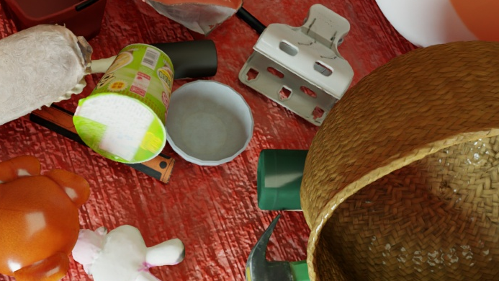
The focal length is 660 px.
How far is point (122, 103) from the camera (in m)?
0.669
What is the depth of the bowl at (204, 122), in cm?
77.3
